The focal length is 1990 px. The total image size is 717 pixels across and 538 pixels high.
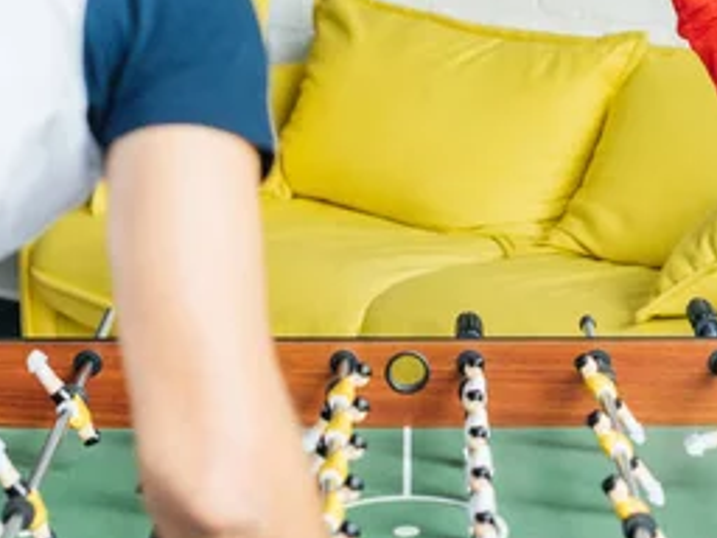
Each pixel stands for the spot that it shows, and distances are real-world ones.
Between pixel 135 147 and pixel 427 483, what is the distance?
0.75m

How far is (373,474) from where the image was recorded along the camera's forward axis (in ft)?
5.98

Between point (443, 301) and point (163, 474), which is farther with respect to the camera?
point (443, 301)

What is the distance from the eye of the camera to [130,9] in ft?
3.70

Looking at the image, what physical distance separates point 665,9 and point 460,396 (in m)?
2.09

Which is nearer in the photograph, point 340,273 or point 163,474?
point 163,474

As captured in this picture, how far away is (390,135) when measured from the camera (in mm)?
3912

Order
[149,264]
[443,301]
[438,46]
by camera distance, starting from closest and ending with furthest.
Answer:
[149,264] → [443,301] → [438,46]

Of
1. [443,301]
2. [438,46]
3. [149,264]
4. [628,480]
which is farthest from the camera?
[438,46]

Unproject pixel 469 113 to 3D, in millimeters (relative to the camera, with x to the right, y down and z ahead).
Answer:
(213, -300, 3838)

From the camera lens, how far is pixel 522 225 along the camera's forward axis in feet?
12.4

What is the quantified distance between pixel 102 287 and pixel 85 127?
2.50 metres

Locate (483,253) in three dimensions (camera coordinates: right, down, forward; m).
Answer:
(0.23, -0.03, 3.68)

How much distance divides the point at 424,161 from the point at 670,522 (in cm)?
221

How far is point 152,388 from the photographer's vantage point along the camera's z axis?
1121mm

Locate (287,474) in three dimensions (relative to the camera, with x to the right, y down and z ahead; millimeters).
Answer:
(-41, 118, 1161)

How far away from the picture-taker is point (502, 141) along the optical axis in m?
3.79

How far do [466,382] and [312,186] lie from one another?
2.16 meters

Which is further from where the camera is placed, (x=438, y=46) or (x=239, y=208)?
(x=438, y=46)

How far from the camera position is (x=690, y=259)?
3117mm

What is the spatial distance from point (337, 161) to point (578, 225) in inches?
22.2

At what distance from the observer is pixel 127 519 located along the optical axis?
5.65 feet

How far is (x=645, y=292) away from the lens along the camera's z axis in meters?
3.35
